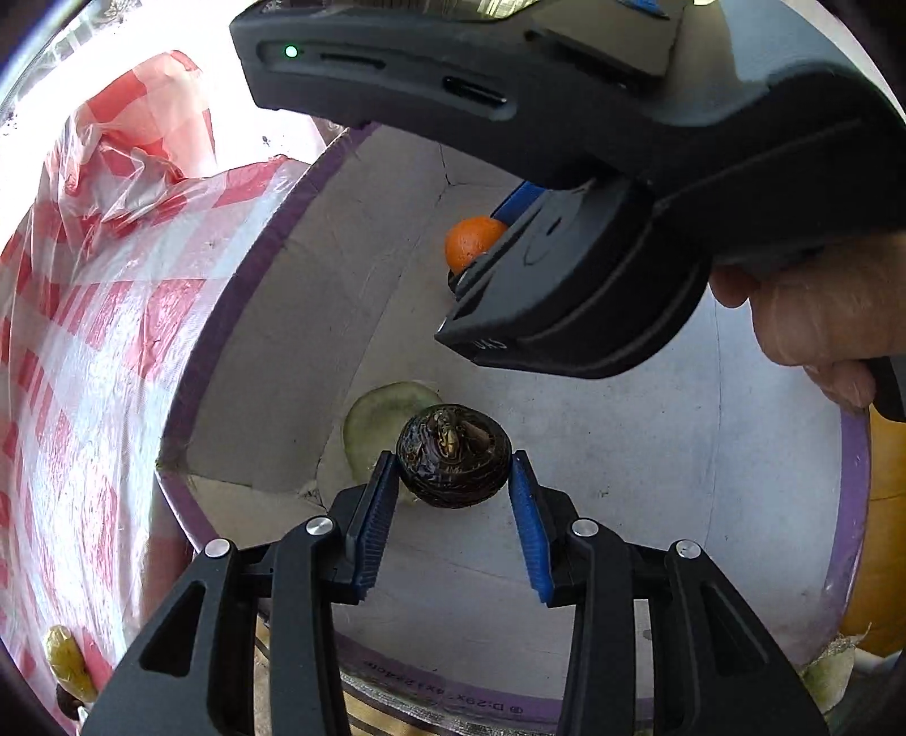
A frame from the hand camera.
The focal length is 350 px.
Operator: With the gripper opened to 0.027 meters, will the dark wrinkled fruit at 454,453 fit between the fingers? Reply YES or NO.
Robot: NO
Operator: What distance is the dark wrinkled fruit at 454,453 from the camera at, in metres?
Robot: about 0.111 meters
